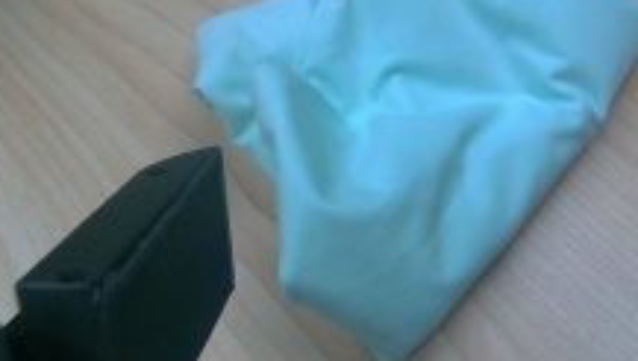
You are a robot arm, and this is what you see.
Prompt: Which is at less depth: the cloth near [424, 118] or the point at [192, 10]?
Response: the cloth near [424, 118]

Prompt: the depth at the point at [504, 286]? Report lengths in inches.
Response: 7.5 in

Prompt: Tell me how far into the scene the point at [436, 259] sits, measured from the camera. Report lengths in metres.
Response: 0.173 m

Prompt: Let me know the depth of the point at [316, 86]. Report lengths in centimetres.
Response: 20.6 cm

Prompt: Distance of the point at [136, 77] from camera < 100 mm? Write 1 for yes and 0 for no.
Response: 0

